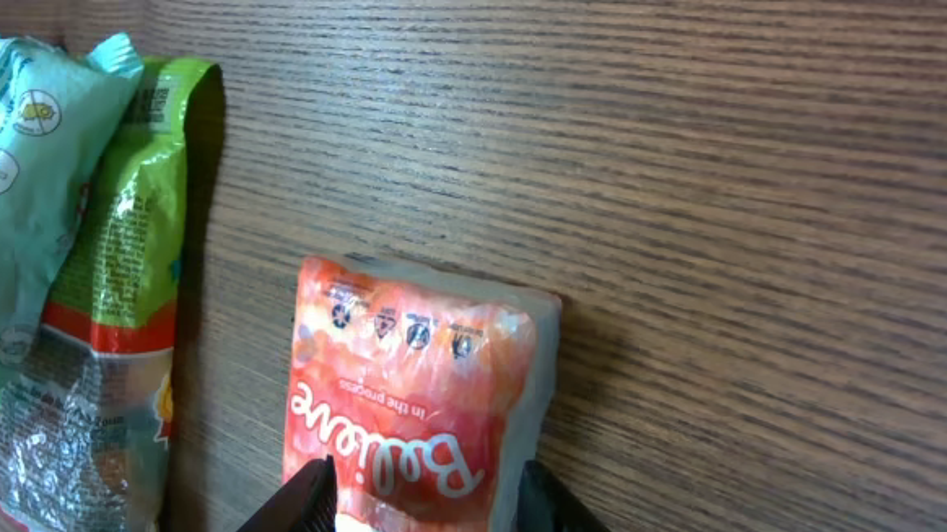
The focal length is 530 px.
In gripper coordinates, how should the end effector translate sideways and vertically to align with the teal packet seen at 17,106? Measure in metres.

0.110 m left; 0.058 m up

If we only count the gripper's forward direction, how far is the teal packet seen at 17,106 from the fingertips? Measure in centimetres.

roughly 7.6 cm

